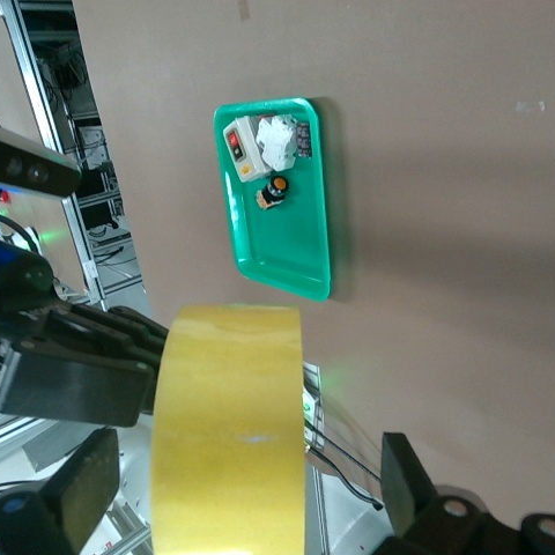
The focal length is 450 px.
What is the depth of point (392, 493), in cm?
13.2
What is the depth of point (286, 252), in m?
0.852
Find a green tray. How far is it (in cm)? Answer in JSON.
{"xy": [279, 243], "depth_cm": 85.8}
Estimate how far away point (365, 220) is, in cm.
68.4
